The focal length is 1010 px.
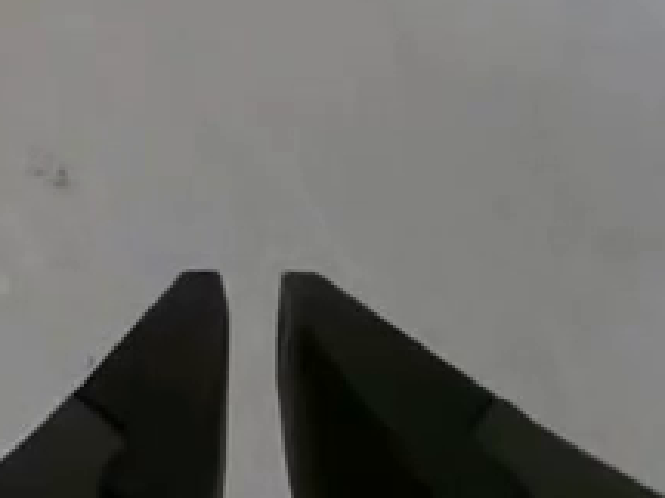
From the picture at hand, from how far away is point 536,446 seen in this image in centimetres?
7.2

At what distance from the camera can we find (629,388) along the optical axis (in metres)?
0.217

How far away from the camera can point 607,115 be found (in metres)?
0.208

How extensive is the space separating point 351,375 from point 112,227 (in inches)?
6.92

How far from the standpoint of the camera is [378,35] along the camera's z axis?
0.218 m

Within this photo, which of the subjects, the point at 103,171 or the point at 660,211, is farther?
the point at 103,171

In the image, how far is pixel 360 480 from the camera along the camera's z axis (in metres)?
0.080

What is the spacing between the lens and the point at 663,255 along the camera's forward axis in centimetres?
21.0

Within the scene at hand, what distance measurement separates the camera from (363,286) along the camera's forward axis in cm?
23.0

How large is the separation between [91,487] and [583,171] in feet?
0.547

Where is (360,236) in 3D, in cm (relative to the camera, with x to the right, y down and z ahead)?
(0.5, -0.3, 22.8)

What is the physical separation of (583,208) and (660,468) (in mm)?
54

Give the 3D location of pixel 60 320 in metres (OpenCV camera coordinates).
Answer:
(-0.072, 0.019, 0.257)

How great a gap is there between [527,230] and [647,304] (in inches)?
1.06

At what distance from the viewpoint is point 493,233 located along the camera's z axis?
0.719 feet

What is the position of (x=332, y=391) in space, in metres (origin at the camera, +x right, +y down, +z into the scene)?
(0.000, 0.012, 0.086)

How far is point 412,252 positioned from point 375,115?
31 mm

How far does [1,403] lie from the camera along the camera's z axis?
268 mm

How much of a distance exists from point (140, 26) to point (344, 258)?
0.074 meters

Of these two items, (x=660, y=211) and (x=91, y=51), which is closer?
(x=660, y=211)
